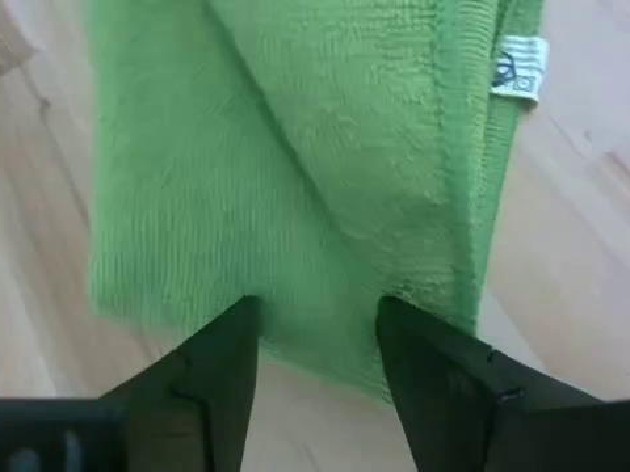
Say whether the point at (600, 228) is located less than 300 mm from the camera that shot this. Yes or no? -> yes
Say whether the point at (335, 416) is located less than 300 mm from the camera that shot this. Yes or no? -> yes
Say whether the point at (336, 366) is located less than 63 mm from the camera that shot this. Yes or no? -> no
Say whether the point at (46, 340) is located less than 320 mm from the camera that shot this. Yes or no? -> yes
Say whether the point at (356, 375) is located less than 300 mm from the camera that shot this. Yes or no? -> yes
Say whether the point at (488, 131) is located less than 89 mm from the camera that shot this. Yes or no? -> no
